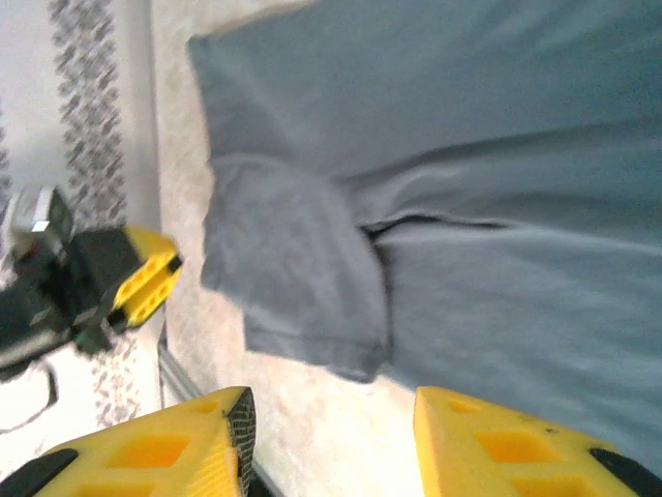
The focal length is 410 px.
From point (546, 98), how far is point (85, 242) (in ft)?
0.967

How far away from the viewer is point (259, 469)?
0.439 metres

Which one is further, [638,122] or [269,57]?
[269,57]

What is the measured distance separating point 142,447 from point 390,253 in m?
0.195

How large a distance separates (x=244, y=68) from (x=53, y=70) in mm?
331

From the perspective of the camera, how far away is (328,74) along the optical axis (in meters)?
0.271

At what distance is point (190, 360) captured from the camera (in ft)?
1.870

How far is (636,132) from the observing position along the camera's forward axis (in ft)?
0.482

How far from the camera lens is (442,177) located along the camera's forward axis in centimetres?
21.1

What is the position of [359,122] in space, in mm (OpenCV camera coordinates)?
(18, -82, 255)

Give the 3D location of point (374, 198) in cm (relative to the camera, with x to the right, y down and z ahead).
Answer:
(2.6, -3.2, 24.0)

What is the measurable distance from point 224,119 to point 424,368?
290 mm

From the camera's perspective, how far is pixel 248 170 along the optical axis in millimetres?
359

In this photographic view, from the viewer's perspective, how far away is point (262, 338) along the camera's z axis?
1.279 feet

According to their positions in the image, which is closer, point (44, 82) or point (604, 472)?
point (604, 472)

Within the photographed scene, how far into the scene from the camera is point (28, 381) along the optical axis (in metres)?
0.581

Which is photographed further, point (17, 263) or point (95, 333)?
point (95, 333)

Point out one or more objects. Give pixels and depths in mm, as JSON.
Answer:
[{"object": "sleeve", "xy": [290, 269], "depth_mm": 336}]
